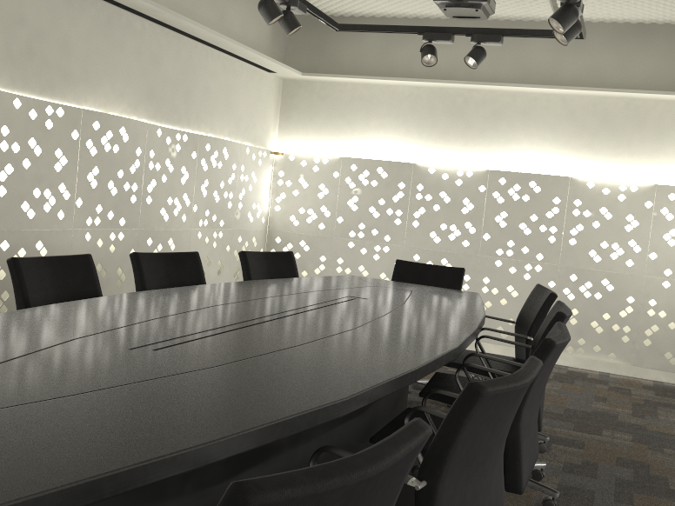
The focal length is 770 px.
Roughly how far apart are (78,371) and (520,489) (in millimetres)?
1226

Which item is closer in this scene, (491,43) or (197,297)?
(197,297)

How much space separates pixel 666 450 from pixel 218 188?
3.43 meters

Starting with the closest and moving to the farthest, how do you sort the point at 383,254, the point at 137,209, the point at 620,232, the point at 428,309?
the point at 428,309
the point at 137,209
the point at 620,232
the point at 383,254

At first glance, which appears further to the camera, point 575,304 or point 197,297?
point 575,304

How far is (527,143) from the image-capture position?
229 inches

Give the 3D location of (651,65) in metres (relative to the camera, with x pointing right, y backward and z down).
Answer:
(2.26, -5.48, -1.35)

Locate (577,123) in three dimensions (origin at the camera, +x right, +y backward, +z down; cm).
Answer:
(178, -568, -97)

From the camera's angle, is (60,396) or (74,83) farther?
(74,83)

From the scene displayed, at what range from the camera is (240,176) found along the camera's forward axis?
591cm

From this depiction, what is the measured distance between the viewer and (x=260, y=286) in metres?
3.39

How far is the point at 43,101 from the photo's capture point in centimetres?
394

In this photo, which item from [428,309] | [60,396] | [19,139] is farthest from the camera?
[19,139]

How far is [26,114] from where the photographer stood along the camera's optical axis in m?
3.84

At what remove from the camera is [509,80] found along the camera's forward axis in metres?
5.84

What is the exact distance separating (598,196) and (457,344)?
3510mm

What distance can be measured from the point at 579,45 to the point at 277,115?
8.12 feet

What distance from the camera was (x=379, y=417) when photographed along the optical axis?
2.76 meters

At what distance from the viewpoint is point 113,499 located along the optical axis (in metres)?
1.53

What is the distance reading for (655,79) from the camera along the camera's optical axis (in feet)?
18.0

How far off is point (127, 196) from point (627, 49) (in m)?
3.66

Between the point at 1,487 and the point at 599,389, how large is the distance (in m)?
4.60

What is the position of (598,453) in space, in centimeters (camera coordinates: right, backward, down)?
(124, -363, 95)
